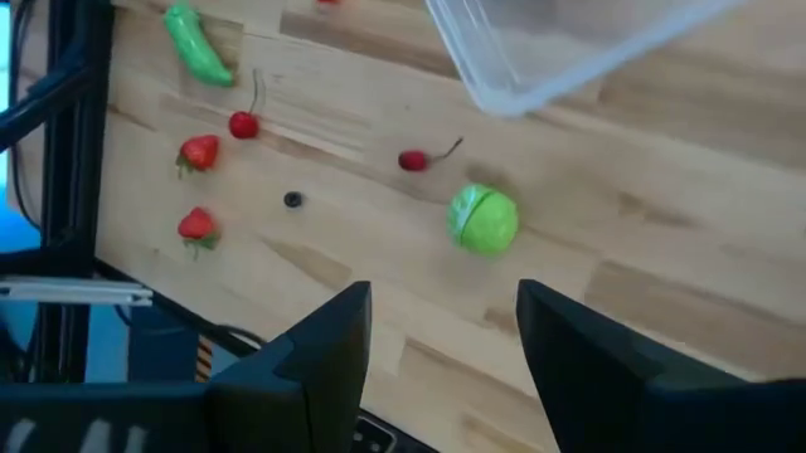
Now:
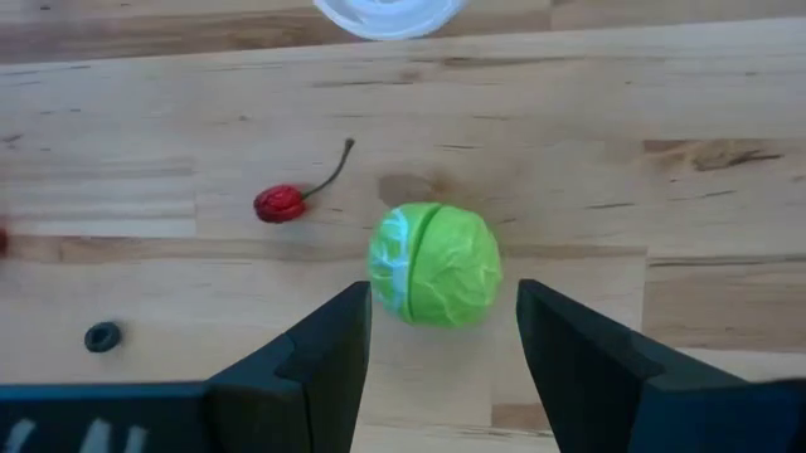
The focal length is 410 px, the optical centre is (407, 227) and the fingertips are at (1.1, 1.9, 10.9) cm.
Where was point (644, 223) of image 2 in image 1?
[606, 237]
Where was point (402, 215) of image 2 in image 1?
[474, 189]
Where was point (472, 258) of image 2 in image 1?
[501, 223]
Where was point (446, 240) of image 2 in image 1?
[492, 209]
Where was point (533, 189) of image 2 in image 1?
[550, 197]
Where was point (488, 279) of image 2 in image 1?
[503, 235]
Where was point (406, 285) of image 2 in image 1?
[463, 224]
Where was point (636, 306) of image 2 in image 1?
[584, 281]
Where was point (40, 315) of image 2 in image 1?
[261, 176]
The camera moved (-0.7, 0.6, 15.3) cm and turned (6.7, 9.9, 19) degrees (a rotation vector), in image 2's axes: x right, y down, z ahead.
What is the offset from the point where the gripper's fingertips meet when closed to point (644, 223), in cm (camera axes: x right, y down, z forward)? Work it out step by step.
Match in image 1: (606, 237)
Lens distortion: small
Corrected for the turn = (606, 237) rotated by (-6.7, -9.9, -19) degrees = (526, 232)
Disparity in x = 526 - 644 = -118 px
Pixels from centre = 526 - 407 = 119 px
Depth = (focal length * move right - pixels from centre * move ahead) / disparity = (410 * (-0.7) - 119 * 15.3) / (-118) = (-287 - 1820.7) / (-118) = -2107.7 / (-118) = 17.9 cm
Right of the camera: about 10.5 cm
Down from the camera: about -0.2 cm
From the fingertips = (right, down, depth) - fingertips = (10.5, -0.2, 17.9) - (1.1, 1.9, 10.9) = (9.4, -2.1, 7.0) cm
Between the fingers? no
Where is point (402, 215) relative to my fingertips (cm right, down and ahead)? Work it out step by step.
Match in image 1: (474, 189)
Lens distortion: small, but the parallax is too slight for a reliable depth
Depth: about 15.5 cm
Right of the camera = (x - centre x) * depth / focal length = (402 - 407) * 15.5 / 410 = -0.2 cm
Down from the camera = (y - centre y) * depth / focal length = (215 - 227) * 15.5 / 410 = -0.5 cm
From the fingertips = (right, down, depth) - fingertips = (-0.2, -0.5, 15.5) - (1.1, 1.9, 10.9) = (-1.3, -2.4, 4.6) cm
Between the fingers? no
